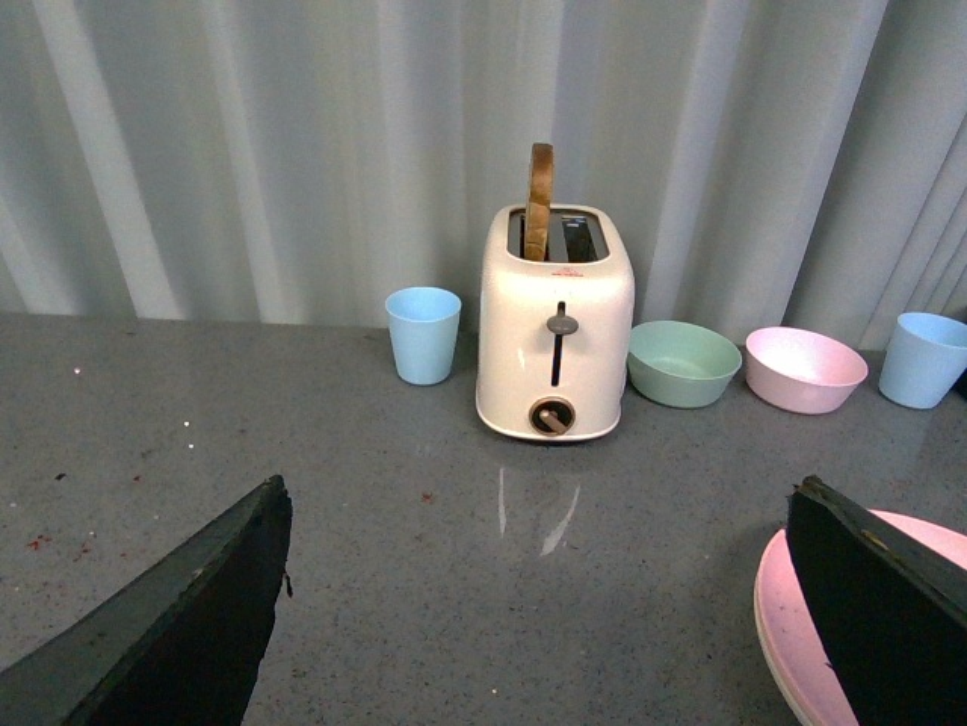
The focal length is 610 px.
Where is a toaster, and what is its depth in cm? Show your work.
Location: (555, 316)
Opposite edges: (479, 319), (630, 327)
Size in pixels = √((630 - 479)² + (327 - 319)²) = 151 px
Real size ≈ 12.7 cm
Depth = focal length · real size / size in pixels = 610 · 12.7 / 151 = 51.3 cm
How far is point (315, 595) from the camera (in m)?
0.41
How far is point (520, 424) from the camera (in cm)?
53.9
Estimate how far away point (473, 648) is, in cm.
38.3
